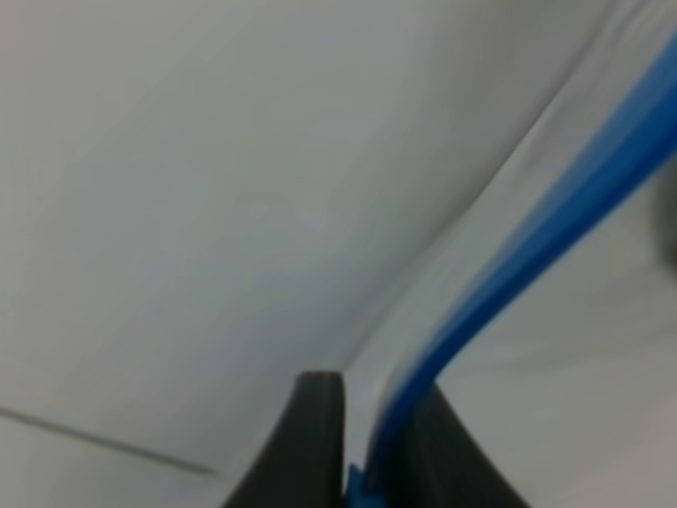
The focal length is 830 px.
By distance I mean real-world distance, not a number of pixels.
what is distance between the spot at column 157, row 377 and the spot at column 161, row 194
8.8 centimetres
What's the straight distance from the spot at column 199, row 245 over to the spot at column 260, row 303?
4.0 centimetres
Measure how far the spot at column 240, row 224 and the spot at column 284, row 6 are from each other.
9.5 centimetres
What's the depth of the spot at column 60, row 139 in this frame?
32.8 centimetres
